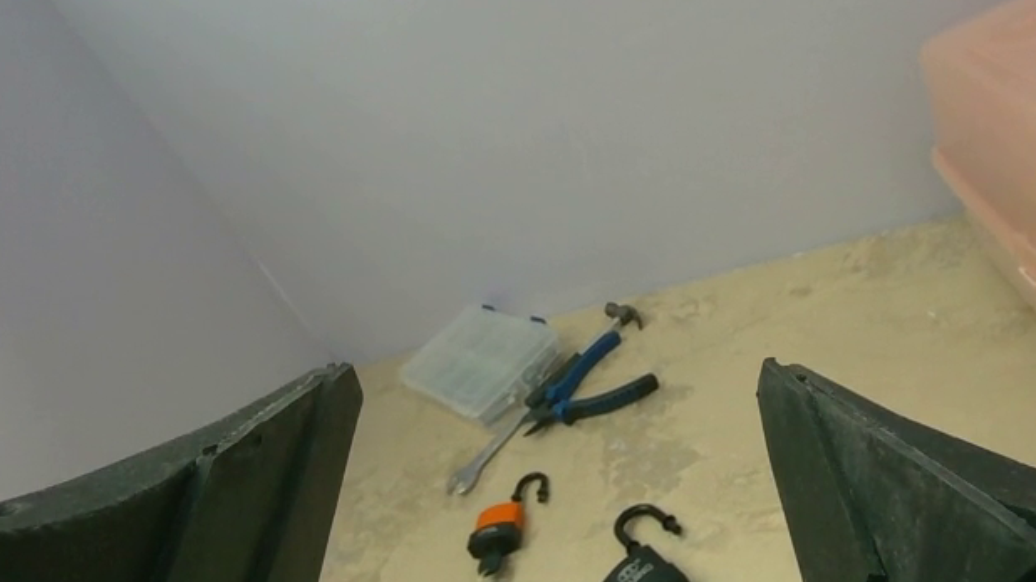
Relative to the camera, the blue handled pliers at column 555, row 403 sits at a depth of 29.9 inches.
